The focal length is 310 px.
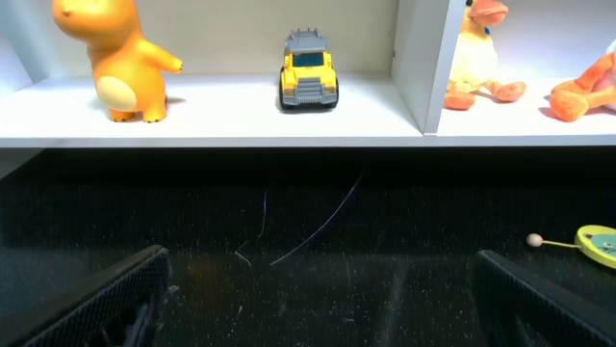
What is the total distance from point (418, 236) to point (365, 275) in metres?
0.077

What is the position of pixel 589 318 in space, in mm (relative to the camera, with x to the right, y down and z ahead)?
(53, 26, 57)

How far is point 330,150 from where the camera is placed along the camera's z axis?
468mm

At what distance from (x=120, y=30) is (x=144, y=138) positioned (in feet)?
0.326

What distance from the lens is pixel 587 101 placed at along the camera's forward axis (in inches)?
11.15

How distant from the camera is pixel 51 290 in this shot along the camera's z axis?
278 millimetres

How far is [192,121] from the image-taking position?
326mm

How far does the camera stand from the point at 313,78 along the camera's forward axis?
31.5 cm

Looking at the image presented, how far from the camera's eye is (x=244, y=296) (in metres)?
0.265

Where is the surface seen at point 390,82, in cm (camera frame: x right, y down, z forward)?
(11.6, -12.0, 40.5)

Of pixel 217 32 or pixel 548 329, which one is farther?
pixel 217 32

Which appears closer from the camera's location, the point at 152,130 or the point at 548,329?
the point at 548,329

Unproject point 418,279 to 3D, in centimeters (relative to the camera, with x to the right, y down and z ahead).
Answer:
(10.3, 9.2, 27.4)

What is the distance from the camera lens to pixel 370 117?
321 mm

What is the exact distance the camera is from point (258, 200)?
37.5 centimetres

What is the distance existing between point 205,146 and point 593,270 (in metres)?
0.370

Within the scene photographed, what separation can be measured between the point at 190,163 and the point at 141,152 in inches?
3.69

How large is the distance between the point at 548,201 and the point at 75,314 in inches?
17.23

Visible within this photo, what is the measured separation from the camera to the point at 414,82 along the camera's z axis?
1.044ft

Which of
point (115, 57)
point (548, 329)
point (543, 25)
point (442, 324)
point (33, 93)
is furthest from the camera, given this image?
point (33, 93)

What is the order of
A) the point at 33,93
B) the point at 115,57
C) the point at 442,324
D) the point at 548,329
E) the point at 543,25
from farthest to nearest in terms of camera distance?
the point at 33,93, the point at 543,25, the point at 115,57, the point at 442,324, the point at 548,329

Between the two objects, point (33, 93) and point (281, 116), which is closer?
point (281, 116)

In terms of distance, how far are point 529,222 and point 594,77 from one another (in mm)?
147
